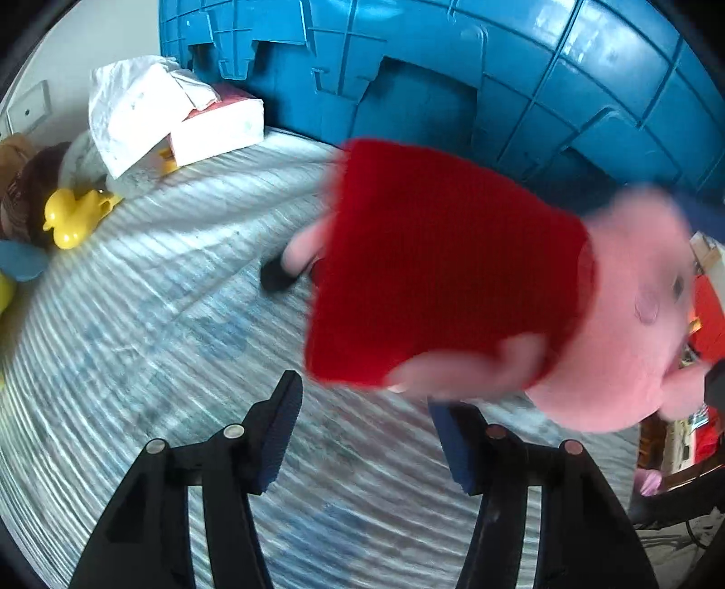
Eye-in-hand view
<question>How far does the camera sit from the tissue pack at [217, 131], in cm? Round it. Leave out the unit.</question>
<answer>18</answer>
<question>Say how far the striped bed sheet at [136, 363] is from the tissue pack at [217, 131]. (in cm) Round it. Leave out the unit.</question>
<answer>19</answer>
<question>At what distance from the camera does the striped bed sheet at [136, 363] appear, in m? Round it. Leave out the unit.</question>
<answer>0.12</answer>
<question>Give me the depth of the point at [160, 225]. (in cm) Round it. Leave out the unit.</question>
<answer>16</answer>
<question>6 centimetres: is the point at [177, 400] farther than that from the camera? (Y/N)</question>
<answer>Y</answer>
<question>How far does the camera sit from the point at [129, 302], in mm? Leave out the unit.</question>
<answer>131</answer>
